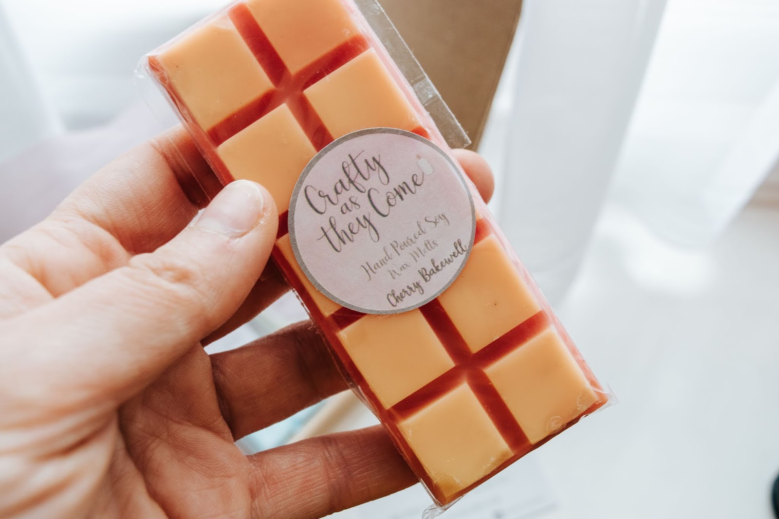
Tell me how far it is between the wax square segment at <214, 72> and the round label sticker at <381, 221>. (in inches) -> about 1.9 inches
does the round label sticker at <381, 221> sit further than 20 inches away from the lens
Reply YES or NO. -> NO
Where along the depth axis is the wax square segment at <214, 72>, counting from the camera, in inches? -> about 6.5 inches
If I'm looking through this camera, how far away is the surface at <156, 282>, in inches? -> about 6.0 inches
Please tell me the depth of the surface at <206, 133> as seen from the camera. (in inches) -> about 6.6 inches
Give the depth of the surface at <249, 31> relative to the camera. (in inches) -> about 6.5 inches
